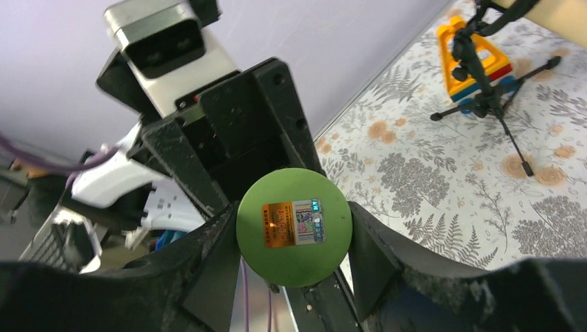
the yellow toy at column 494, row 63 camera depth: 18 inches
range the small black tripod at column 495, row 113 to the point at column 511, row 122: 2 inches
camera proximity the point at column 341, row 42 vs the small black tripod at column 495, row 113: The small black tripod at column 495, row 113
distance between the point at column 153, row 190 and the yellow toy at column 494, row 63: 23 inches
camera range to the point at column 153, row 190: 20 inches
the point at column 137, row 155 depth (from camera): 12 inches
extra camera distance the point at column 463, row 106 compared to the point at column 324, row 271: 15 inches
